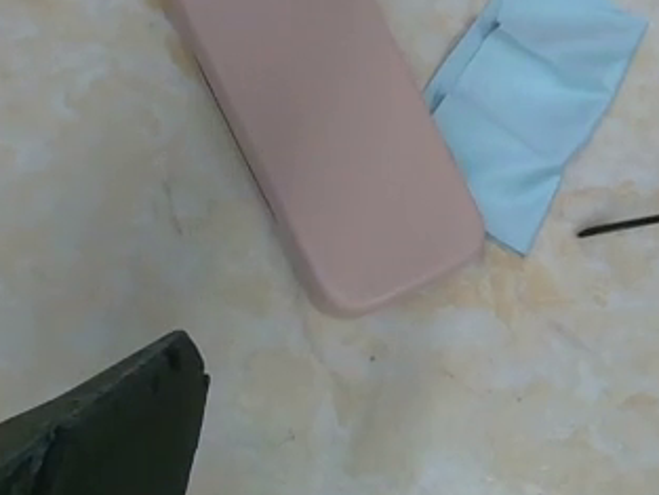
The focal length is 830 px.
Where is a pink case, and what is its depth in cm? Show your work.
Position in the image: (268, 1)
Edge pixels: (235, 133), (399, 51)
Apparent span = sqrt((399 - 235)**2 + (133 - 51)**2) = 183 px
Real span ~ 6.9 cm
Depth = focal length * real span / apparent span = 830 * 6.9 / 183 = 31.3 cm
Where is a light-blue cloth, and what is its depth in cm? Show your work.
Position in the image: (525, 85)
Edge pixels: (449, 55), (591, 134)
Apparent span = sqrt((591 - 449)**2 + (134 - 55)**2) = 162 px
Real span ~ 6.9 cm
Depth = focal length * real span / apparent span = 830 * 6.9 / 162 = 35.4 cm
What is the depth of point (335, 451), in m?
0.311
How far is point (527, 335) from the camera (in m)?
0.340
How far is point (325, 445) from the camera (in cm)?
31.0
